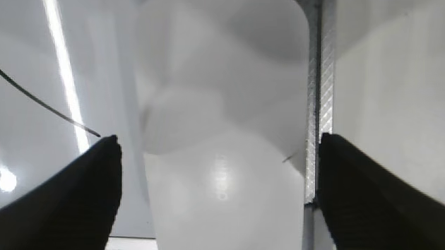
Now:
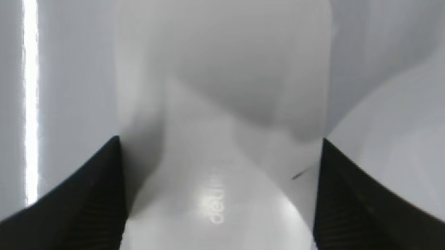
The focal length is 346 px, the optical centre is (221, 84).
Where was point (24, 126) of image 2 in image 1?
out of view
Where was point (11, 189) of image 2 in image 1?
out of view
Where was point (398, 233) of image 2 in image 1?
on the gripper
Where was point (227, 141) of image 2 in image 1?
out of view
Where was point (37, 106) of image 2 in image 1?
out of view
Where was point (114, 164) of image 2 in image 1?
on the gripper
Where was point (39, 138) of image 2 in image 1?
out of view
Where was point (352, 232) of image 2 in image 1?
on the gripper
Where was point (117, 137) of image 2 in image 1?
on the gripper
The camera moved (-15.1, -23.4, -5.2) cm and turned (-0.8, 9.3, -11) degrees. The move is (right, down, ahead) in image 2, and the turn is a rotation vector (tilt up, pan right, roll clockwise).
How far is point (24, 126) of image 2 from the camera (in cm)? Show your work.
In image 1: out of view, so can't triangulate
Depth by eye ≈ 13.5 cm
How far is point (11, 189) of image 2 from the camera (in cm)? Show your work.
In image 1: out of view, so can't triangulate
Depth by eye ≈ 14.5 cm
